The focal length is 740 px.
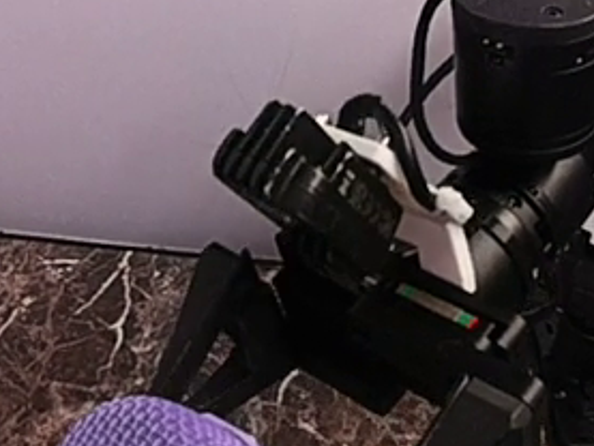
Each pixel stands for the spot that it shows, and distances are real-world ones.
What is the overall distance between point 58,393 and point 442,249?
0.457 metres

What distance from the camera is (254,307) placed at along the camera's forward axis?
0.275 m

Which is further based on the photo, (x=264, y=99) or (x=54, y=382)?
(x=264, y=99)

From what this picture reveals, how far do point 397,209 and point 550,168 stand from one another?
96 millimetres

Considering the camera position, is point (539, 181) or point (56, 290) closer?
point (539, 181)

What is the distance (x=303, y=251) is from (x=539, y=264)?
0.090 m

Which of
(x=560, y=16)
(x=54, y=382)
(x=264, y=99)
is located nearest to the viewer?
(x=560, y=16)

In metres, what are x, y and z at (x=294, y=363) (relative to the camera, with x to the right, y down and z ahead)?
(-0.001, 0.058, 0.300)

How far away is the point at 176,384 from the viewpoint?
10.04 inches

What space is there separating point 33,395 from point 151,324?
0.135m

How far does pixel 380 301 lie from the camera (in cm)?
23.7

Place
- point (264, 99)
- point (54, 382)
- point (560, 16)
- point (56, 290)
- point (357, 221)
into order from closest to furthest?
point (357, 221)
point (560, 16)
point (54, 382)
point (56, 290)
point (264, 99)

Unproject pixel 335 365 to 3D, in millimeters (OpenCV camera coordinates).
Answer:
(15, 55, 282)

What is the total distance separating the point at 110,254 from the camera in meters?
0.777

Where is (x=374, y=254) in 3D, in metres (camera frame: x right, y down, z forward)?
(0.022, 0.009, 0.206)

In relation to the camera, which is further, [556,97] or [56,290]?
[56,290]

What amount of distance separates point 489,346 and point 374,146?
0.072 metres

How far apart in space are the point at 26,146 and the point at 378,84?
413 millimetres

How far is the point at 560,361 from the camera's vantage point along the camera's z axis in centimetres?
61.0

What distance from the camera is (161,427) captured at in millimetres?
148

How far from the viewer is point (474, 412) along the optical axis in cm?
19.9

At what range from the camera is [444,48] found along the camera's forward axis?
71.7 cm

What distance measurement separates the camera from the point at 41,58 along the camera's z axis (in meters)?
0.768
